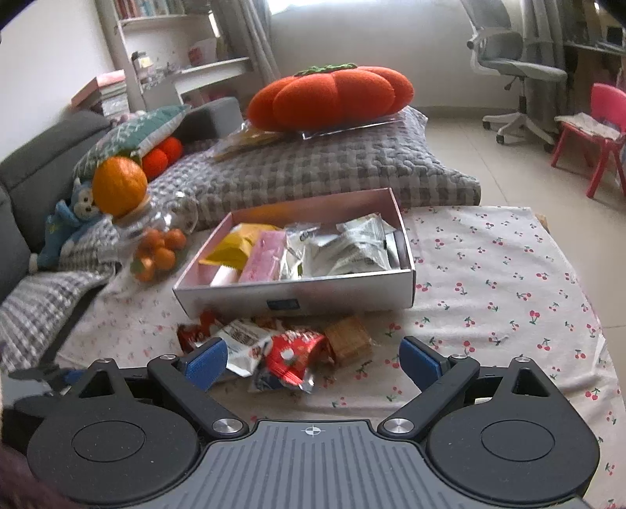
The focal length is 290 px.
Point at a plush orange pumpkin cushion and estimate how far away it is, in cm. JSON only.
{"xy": [333, 98], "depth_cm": 46.2}
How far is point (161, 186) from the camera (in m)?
0.677
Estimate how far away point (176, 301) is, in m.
0.391
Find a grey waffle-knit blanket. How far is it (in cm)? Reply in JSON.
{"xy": [313, 168], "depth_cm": 46.0}
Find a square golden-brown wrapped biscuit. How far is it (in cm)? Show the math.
Location: (348, 339)
Opposite edges: (331, 347), (367, 331)
Size in the image = sqrt((367 - 331)**2 + (347 - 331)**2) = 39 px
Actual size ~ 3.5 cm
Depth = focal length * actual size / size in the image = 290 * 3.5 / 39 = 26.0 cm
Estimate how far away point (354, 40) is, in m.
1.584
